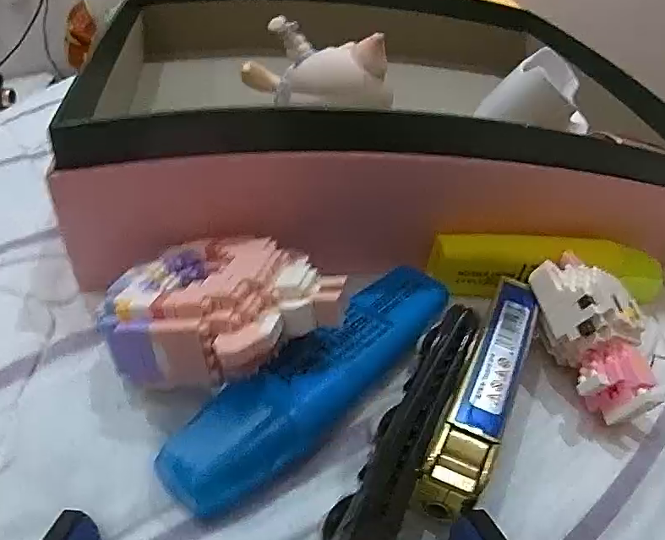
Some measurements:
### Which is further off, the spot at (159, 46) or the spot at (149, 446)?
spot at (159, 46)

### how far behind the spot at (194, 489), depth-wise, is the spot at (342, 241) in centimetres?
6.7

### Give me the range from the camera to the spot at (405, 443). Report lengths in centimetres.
11.4

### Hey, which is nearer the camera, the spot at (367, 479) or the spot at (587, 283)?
spot at (367, 479)

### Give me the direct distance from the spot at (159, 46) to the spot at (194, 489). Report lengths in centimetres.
30.8

